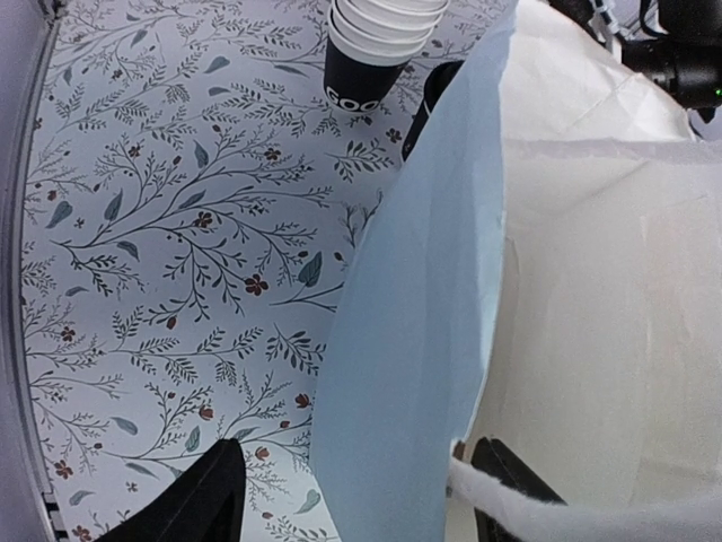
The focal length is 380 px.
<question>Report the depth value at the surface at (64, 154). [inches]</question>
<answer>That's 11.9 inches.</answer>
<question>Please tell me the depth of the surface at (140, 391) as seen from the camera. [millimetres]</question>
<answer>Looks like 275 millimetres.</answer>
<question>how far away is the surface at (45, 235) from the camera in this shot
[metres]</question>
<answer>That's 0.281 metres.</answer>
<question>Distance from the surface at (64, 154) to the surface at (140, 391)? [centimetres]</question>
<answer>My estimate is 24.9 centimetres.</answer>
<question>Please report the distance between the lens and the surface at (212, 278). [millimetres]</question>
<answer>312 millimetres or so.</answer>
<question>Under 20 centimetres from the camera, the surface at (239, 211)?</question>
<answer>no</answer>
